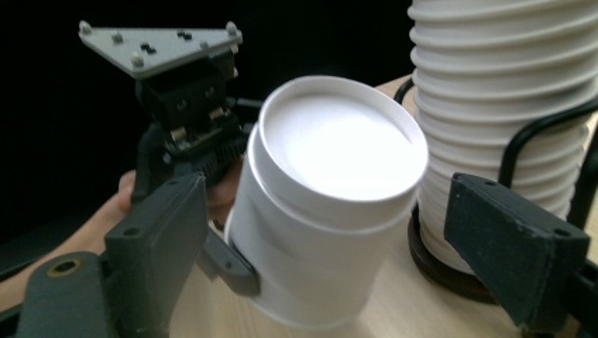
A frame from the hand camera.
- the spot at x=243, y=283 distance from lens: 0.131 metres
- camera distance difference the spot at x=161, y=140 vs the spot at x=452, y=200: 0.093 metres
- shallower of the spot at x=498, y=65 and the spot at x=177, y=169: the spot at x=498, y=65
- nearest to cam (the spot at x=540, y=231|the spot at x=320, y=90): the spot at x=540, y=231
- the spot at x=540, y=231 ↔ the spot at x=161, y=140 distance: 0.185 metres
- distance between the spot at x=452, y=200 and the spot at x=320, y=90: 0.062 metres
